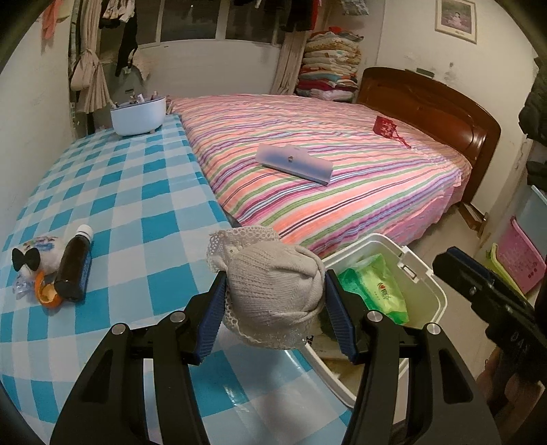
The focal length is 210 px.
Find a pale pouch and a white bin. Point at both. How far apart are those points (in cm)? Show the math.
Pale pouch: at (293, 164), depth ≈ 38.8 cm
White bin: at (437, 291), depth ≈ 22.9 cm
Offset in the image plane ≈ 29.4 cm
Depth offset = 38.8 − 22.9 = 15.9 cm
Distance = √(offset in the image plane² + depth offset²) = √(29.4² + 15.9²) = 33.4 cm
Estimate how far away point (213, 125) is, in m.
0.664
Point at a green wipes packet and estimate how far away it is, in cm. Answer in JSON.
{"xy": [382, 284], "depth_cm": 29.6}
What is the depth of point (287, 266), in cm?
10.5
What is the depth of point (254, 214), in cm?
33.9
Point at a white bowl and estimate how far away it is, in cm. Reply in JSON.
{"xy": [138, 114], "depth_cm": 51.6}
